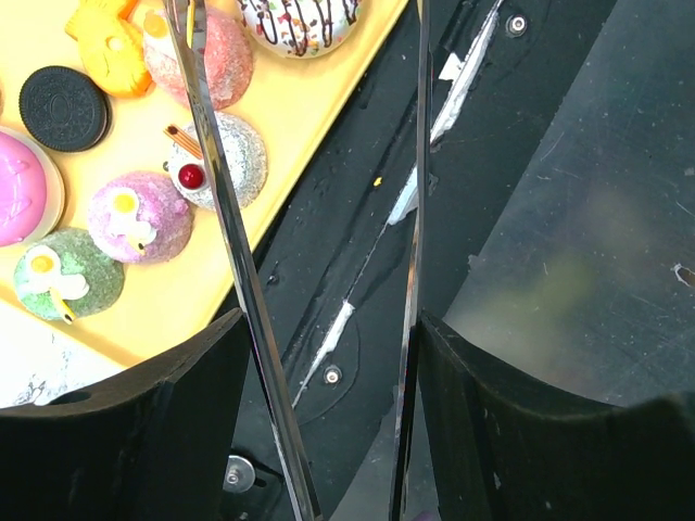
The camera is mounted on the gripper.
> Distance the end effector must still advance to draw even with the yellow tray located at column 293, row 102?
approximately 6.0 inches
> Check whether the end effector's approach axis comes within 1.5 inches of the yellow tray.
yep
